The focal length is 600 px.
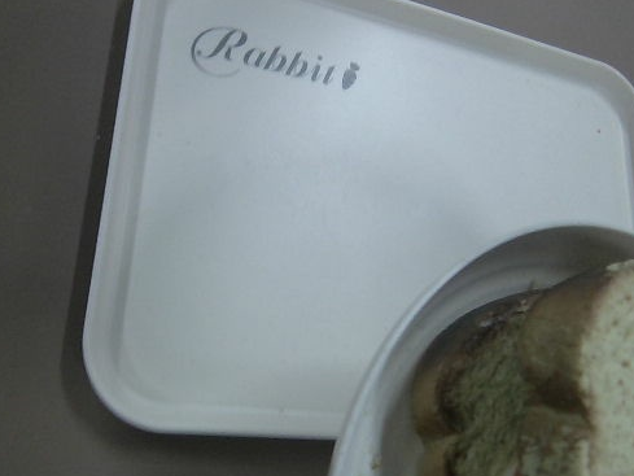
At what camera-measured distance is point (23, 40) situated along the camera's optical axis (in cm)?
25.4

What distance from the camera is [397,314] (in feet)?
0.953

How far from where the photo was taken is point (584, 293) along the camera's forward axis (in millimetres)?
148

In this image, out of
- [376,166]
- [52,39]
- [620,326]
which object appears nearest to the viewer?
[620,326]

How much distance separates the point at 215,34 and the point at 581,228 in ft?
0.611

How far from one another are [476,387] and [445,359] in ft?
0.054

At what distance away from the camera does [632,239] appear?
0.725 feet

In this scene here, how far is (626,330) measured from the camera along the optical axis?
0.472 ft

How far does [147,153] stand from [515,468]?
0.192 meters

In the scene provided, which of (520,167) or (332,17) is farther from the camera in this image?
(520,167)

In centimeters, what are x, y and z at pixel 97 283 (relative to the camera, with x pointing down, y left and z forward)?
(1.8, 8.7, 23.5)

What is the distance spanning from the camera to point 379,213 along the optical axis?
0.988ft

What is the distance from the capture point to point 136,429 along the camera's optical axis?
23.2cm

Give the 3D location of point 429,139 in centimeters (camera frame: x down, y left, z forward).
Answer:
(-5.2, -6.0, 32.5)

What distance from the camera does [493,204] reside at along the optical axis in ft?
1.084

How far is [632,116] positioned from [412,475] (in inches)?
12.01

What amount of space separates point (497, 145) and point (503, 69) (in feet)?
0.166

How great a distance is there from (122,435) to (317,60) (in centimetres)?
20.0

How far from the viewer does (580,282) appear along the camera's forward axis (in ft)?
0.507

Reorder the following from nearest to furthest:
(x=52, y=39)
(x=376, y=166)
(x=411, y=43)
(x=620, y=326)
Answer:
(x=620, y=326), (x=52, y=39), (x=376, y=166), (x=411, y=43)

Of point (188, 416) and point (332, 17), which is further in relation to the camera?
point (332, 17)

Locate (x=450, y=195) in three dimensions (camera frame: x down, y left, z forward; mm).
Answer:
(-22, -70, 321)

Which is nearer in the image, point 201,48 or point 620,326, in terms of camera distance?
point 620,326
